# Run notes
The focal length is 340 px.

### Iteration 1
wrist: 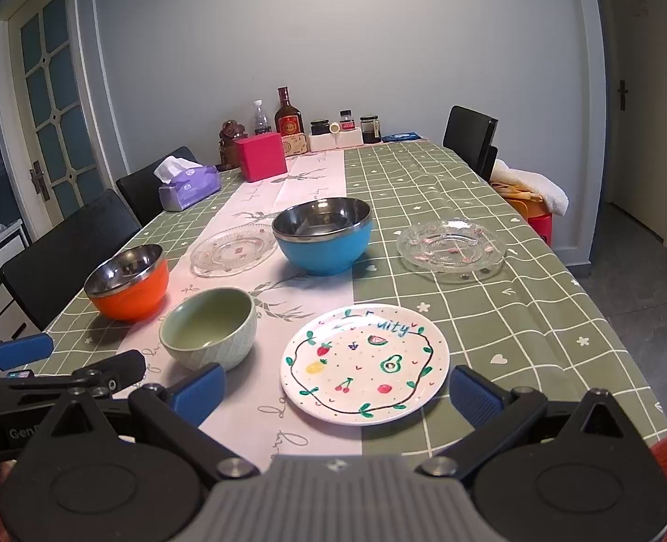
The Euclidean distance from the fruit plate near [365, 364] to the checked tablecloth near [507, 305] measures 16.6 cm.
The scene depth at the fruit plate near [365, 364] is 29.8 cm.
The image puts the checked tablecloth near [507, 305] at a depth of 33.4 cm.
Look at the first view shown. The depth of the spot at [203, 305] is 35.5 cm.

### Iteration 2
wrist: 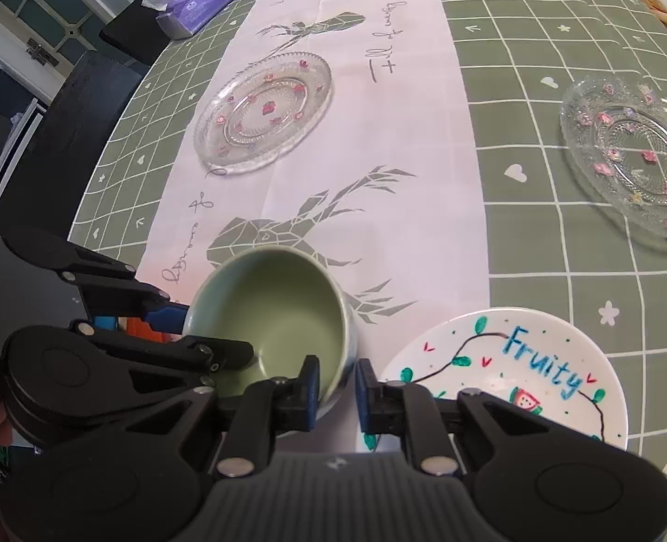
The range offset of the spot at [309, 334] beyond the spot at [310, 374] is 6.3 cm.
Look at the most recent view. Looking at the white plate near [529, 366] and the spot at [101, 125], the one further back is the spot at [101, 125].
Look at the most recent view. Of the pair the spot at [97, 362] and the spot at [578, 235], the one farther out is the spot at [578, 235].
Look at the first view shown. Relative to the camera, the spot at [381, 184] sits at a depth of 75.6 cm.
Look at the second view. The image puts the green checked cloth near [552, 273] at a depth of 17.2 cm.
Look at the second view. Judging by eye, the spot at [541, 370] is 15.3 cm from the camera.
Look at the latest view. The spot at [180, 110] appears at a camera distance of 38.8 cm.
